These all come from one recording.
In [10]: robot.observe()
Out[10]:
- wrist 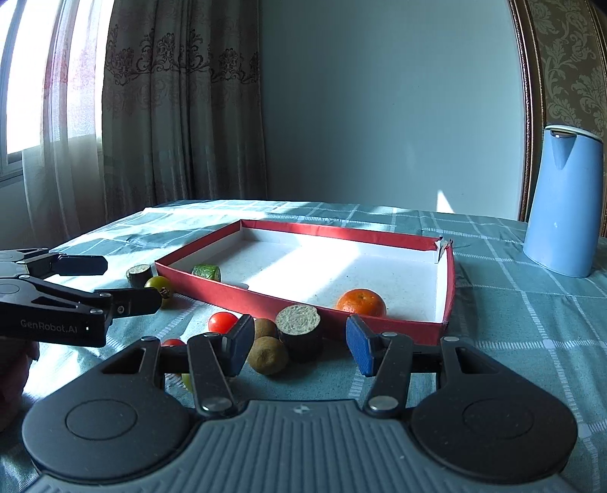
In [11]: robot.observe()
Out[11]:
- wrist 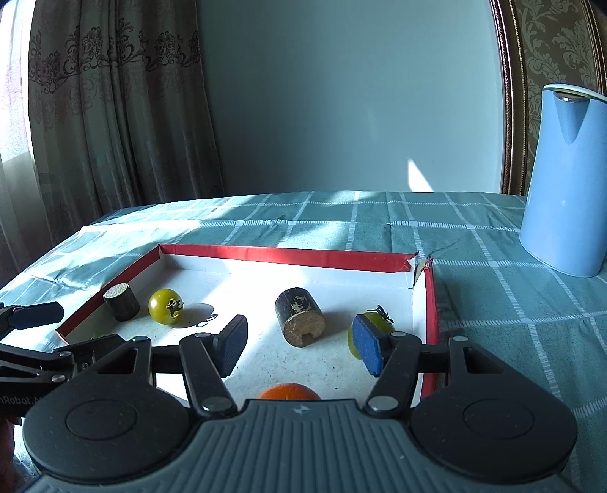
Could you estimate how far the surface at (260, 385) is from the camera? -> 0.186 m
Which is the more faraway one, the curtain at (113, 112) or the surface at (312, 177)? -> The surface at (312, 177)
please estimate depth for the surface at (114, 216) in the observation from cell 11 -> 0.638 m
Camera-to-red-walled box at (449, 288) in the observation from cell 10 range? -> 0.240 m
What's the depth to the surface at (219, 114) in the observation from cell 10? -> 1.204 m
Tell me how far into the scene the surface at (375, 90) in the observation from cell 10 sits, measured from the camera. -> 1.005 m
